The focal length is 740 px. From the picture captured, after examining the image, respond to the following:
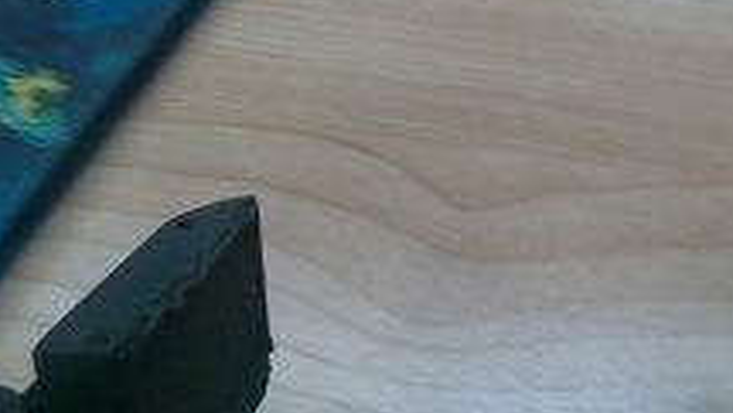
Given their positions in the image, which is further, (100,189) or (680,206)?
(100,189)

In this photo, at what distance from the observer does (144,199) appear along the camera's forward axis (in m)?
0.155

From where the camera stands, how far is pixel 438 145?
0.492 ft

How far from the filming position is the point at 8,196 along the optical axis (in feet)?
0.483

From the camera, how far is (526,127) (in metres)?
0.148

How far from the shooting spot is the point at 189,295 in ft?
0.245

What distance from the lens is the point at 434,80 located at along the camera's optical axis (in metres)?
0.159

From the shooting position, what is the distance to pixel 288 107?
0.532 ft

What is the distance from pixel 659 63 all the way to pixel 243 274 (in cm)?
10.8

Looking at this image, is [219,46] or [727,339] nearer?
[727,339]

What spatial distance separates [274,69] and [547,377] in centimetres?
9.1

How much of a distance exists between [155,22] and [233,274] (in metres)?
0.102

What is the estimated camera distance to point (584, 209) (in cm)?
13.6

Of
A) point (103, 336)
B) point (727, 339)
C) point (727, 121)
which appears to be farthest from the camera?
point (727, 121)

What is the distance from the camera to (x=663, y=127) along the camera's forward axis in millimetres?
143

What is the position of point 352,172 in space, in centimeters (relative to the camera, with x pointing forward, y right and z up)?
(15.0, -0.2, 0.7)

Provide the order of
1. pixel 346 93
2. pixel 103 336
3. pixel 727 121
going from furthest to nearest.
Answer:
pixel 346 93 → pixel 727 121 → pixel 103 336

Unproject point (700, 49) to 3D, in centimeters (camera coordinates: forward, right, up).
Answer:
(15.2, 7.2, 3.4)

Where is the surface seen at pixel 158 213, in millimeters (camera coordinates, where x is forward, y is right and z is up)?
(153, -40, -1)

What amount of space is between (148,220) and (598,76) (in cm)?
9.6

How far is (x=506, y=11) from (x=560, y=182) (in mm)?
49

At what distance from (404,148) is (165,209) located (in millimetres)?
49
